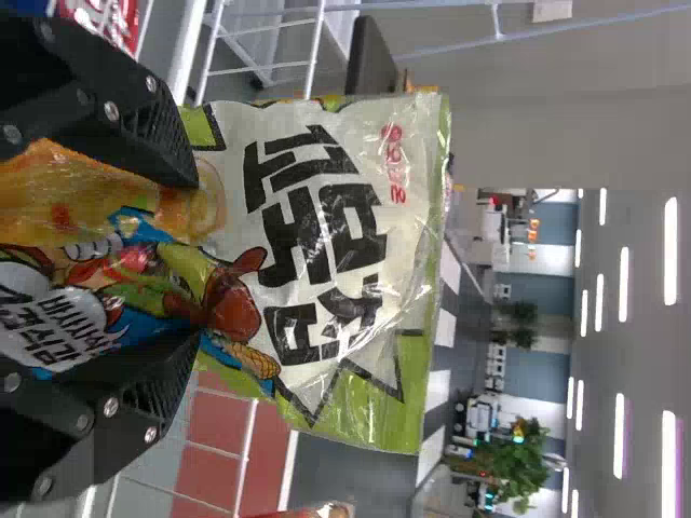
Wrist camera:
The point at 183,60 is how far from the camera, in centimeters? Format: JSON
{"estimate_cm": 27.5}

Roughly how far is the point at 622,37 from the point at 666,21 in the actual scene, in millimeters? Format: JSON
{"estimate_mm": 110}

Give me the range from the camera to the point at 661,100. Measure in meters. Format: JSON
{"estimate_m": 1.253}

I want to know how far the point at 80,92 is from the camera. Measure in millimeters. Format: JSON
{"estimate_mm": 108}

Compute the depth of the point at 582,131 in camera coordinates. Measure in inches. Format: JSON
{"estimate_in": 57.9}

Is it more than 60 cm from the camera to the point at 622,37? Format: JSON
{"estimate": true}

